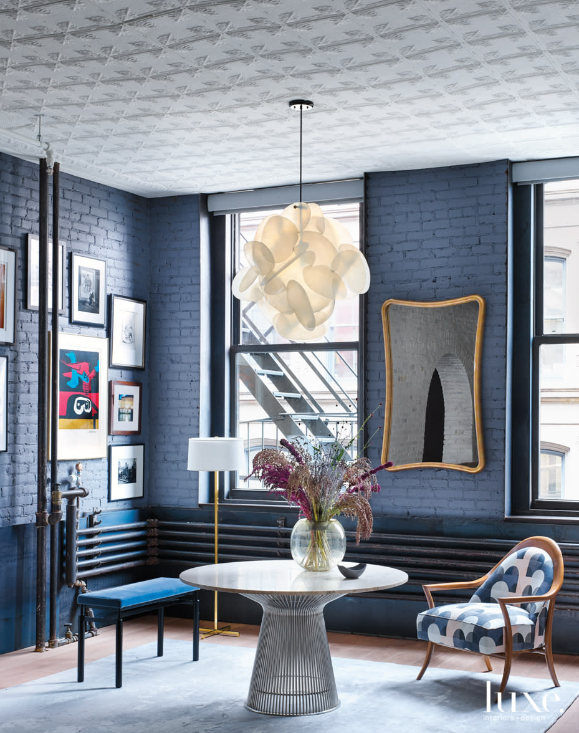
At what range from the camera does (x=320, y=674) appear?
479cm

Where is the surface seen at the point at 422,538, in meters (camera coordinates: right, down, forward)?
(0.94, 1.22, 6.39)

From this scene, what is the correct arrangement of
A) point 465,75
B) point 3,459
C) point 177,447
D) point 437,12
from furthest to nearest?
point 177,447 > point 3,459 > point 465,75 > point 437,12

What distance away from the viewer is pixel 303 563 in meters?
5.07

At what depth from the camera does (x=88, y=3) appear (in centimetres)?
395

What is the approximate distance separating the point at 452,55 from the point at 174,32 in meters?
1.38

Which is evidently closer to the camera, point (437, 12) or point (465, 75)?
point (437, 12)

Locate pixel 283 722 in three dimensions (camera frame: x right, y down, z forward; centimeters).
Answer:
(-3, 182, 462)

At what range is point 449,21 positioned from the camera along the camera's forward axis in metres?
4.13

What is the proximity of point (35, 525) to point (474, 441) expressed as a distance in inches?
122

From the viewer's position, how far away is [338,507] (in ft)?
16.5

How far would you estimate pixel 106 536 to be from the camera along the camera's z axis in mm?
6886

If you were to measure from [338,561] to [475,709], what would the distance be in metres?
1.06

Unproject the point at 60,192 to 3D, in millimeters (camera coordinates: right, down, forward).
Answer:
(-1684, -1274, 6636)

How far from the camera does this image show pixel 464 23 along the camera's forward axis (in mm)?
4152

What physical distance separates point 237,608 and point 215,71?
414 cm

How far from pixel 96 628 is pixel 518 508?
3.21 metres

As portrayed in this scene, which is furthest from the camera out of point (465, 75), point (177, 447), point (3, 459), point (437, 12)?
point (177, 447)

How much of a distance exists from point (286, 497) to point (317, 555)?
37 centimetres

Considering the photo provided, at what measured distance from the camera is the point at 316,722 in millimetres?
4584

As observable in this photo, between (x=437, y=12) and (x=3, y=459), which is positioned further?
(x=3, y=459)

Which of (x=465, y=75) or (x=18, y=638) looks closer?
(x=465, y=75)

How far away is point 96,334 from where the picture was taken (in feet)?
22.8
